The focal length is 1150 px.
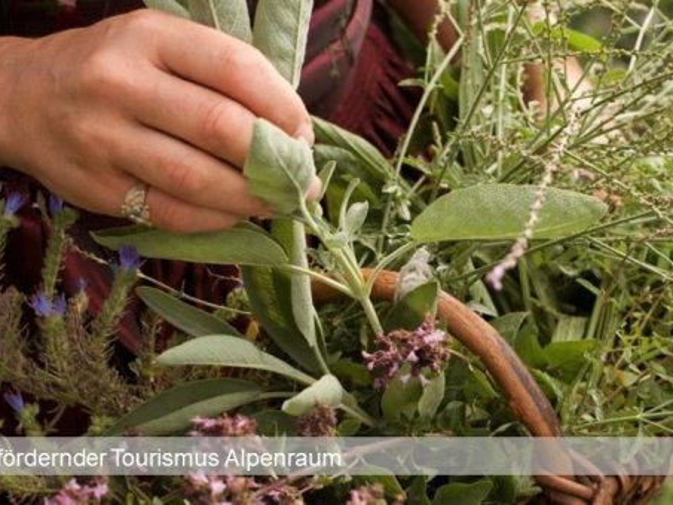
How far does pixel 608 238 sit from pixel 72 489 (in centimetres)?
39

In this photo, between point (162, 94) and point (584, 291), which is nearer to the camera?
point (162, 94)

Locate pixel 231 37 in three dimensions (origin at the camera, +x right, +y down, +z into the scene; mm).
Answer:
(-51, -104, 556)

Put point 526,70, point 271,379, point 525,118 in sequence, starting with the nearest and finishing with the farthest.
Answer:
point 271,379 < point 525,118 < point 526,70

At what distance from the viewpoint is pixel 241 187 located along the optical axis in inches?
22.3

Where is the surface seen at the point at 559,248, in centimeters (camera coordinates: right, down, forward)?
(16, 0, 82)

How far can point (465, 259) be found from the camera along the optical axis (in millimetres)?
723

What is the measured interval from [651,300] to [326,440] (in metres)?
0.33

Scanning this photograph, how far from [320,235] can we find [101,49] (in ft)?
0.48

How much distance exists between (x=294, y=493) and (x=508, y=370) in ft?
0.47

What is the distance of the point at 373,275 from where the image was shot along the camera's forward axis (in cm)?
62

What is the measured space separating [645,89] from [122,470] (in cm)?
40

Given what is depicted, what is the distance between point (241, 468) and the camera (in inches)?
21.0

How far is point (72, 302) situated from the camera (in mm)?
622

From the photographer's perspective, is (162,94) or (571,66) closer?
(162,94)

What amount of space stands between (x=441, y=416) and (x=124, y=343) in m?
0.26

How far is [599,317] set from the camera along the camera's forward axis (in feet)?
2.65

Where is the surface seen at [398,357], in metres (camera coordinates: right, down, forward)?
(0.03, 0.05, 0.58)

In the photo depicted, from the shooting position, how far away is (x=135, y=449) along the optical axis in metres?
0.58

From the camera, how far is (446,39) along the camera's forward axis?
43.0 inches

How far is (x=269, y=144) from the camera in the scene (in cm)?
52

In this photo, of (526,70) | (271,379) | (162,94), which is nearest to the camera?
(162,94)
